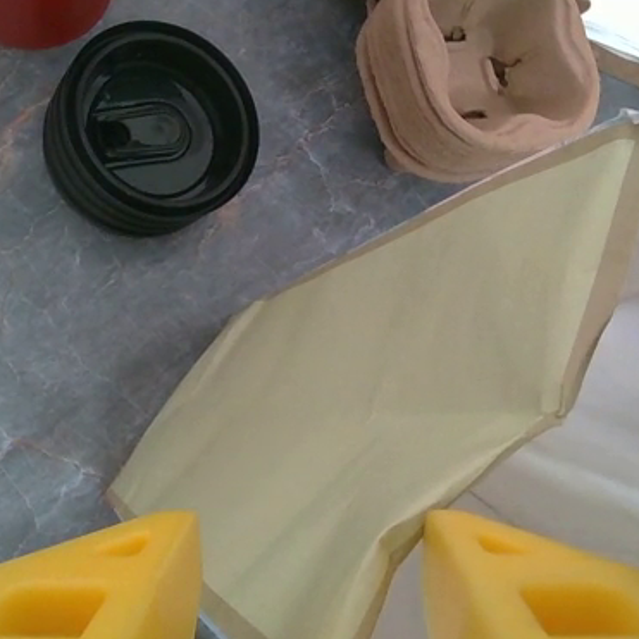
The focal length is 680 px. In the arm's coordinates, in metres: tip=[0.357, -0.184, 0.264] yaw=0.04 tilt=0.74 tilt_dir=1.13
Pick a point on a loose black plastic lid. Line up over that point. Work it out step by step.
Loose black plastic lid: pixel (152, 128)
Going straight down, the gripper lands at: (110, 456)
Gap right in the picture ≈ 0.008 m
Gap up in the picture ≈ 0.149 m
Picture right, in the arm's axes = (cos(yaw), sin(yaw)) = (cos(0.04), sin(0.04)) = (0.999, 0.040)
Picture up, in the arm's axes = (-sin(yaw), cos(yaw)) = (-0.040, 0.999)
Move = gap right · picture right + gap up · picture up = 0.008 · (0.999, 0.040) + 0.149 · (-0.040, 0.999) = (0.002, 0.149) m
Goal = tip + move = (0.357, -0.184) + (0.002, 0.149) = (0.359, -0.035) m
Distance to move = √(0.002² + 0.149²) = 0.149 m
Lined up before moving (within 0.02 m)? 0.149 ≥ 0.02, so no
